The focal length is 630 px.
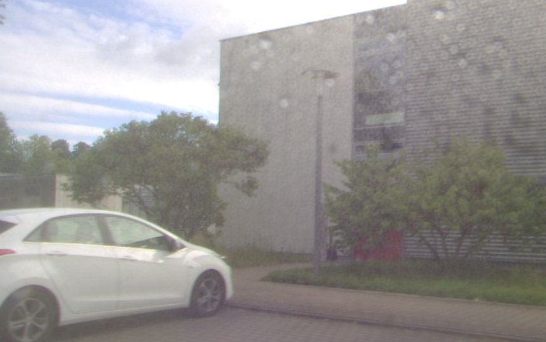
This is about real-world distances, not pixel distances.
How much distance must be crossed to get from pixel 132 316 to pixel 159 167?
650cm

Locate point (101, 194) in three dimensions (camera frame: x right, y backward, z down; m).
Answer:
(-4.26, -16.29, 0.57)

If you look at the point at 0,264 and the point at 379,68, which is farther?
the point at 379,68

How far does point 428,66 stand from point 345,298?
10684mm

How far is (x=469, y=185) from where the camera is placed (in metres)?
12.2

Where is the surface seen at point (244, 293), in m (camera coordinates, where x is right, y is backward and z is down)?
(-0.47, -10.89, 2.05)

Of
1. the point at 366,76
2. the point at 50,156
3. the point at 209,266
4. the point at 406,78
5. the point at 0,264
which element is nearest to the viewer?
the point at 0,264

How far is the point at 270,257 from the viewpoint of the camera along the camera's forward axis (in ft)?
61.4

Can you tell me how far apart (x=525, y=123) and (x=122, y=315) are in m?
13.1

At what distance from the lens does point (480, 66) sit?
17.9 metres

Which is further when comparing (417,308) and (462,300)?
(462,300)

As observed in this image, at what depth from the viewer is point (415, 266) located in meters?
15.3

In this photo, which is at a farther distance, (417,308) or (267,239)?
(267,239)

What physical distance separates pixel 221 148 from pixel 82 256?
8373 millimetres

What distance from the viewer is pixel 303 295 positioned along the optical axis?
10.8 m

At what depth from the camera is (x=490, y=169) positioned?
1326 centimetres

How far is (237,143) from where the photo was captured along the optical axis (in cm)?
1600

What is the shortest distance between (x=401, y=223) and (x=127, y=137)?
294 inches

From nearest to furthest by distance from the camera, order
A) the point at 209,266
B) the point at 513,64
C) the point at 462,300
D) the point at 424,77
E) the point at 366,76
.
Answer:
the point at 209,266 < the point at 462,300 < the point at 513,64 < the point at 424,77 < the point at 366,76

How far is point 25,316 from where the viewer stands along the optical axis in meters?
6.82

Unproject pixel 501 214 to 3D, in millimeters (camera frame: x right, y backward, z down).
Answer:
(4570, -12081, 821)

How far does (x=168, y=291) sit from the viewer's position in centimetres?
836

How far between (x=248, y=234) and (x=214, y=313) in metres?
14.2
